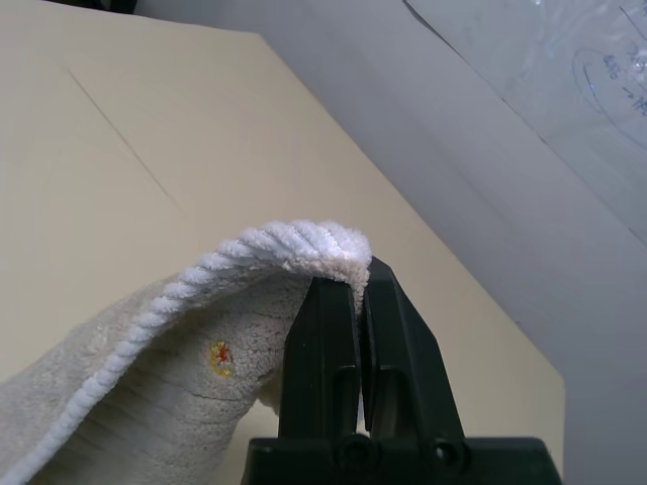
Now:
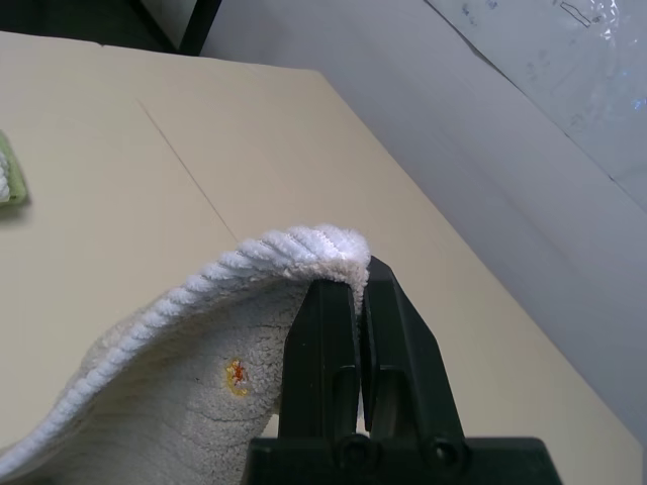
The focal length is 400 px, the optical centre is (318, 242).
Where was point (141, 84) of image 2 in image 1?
[63, 41]
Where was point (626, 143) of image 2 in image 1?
[555, 106]
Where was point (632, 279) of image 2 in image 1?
[560, 234]
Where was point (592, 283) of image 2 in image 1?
[527, 240]
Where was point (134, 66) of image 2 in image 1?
[55, 21]
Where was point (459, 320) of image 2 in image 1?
[404, 278]
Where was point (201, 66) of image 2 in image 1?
[133, 24]
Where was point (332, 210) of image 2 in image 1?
[277, 174]
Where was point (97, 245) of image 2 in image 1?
[22, 211]
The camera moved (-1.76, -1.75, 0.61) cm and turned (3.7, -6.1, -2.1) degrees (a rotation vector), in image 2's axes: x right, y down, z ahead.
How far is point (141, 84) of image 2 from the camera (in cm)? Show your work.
Match in image 1: (63, 41)
Lens distortion: small
Corrected for the turn = (63, 41) rotated by (-3.7, 6.1, 2.1) degrees = (132, 75)
Disparity in x = 132 − 141 = -9 px, too small to triangulate
Depth by eye ≈ 61.6 cm
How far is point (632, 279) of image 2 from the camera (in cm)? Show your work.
Match in image 1: (560, 234)
Lens distortion: small
Corrected for the turn = (560, 234) rotated by (-3.7, 6.1, 2.1) degrees = (623, 271)
Disparity in x = 623 − 632 = -9 px, too small to triangulate
Depth by eye ≈ 85.7 cm
